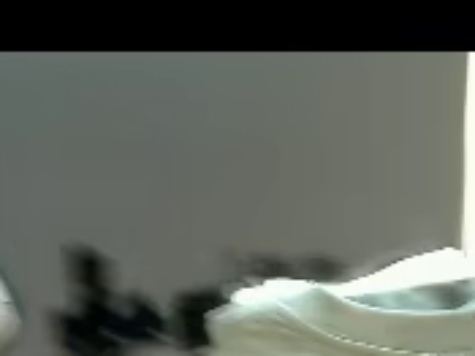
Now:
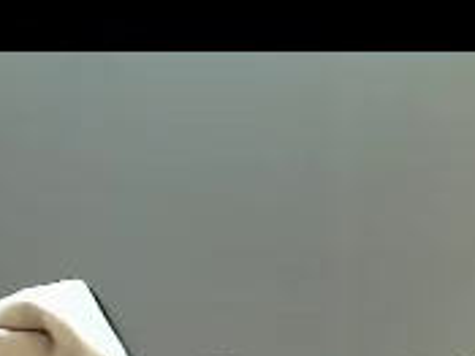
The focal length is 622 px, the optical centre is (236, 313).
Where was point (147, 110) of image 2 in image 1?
out of view
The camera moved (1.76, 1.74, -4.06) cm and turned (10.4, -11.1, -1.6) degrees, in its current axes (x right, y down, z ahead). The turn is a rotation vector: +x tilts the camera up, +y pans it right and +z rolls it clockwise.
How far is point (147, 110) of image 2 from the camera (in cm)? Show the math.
Match in image 1: out of view, so can't triangulate
Depth ~ 54.8 cm
